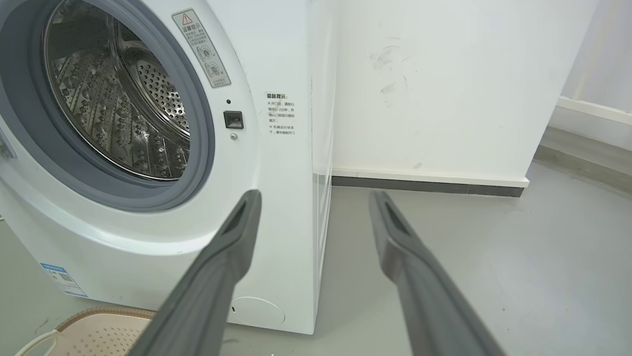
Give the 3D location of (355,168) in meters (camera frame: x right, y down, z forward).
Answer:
(0.145, -0.035, 1.018)

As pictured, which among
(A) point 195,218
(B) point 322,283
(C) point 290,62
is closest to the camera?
(C) point 290,62

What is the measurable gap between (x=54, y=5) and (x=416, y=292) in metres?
0.561

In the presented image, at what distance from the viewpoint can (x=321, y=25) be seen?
12.68 inches

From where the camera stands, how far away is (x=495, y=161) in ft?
2.998

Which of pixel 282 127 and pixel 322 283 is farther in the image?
pixel 322 283

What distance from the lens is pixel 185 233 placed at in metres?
0.465

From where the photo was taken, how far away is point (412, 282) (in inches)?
3.11

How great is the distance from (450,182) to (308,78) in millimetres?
844

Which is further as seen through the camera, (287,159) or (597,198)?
(597,198)

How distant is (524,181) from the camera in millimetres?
927

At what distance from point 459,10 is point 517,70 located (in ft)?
0.783

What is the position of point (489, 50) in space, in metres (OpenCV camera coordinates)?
(0.473, -0.347, 0.752)

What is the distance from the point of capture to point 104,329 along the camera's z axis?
48.8 centimetres

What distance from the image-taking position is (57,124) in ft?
1.504

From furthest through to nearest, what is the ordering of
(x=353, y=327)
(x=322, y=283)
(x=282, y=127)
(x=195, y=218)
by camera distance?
(x=322, y=283) → (x=353, y=327) → (x=195, y=218) → (x=282, y=127)

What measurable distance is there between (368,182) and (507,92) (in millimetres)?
505

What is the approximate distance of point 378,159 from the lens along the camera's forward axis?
38.80 inches

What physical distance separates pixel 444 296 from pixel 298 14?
261 mm

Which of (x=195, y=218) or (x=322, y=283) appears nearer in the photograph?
(x=195, y=218)

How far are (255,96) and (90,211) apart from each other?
15.86 inches

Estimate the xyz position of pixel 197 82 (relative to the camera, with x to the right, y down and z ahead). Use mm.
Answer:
(-140, -113, 322)

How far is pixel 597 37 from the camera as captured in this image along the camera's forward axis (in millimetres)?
1086
